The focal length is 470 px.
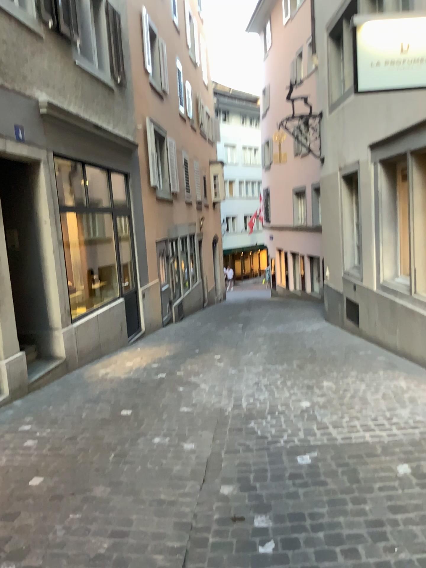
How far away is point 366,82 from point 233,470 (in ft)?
10.5

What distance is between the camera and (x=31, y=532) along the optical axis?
7.54 feet

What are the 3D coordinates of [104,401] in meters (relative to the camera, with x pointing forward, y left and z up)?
(4.36, 1.00, -1.15)

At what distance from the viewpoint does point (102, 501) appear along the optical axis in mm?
2580

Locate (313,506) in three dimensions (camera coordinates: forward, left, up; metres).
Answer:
(2.42, -0.52, -1.17)

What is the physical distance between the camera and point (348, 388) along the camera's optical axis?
437 cm

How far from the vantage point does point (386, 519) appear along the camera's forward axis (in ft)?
7.37

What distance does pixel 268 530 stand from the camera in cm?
225

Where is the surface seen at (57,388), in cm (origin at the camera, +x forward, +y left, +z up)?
(492, 162, -116)

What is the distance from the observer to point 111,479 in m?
2.84

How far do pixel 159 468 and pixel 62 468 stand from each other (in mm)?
634

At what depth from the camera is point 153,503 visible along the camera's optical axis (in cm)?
254

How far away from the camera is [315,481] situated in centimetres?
266

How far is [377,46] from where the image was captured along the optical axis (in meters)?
3.76

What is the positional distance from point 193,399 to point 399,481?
2151mm
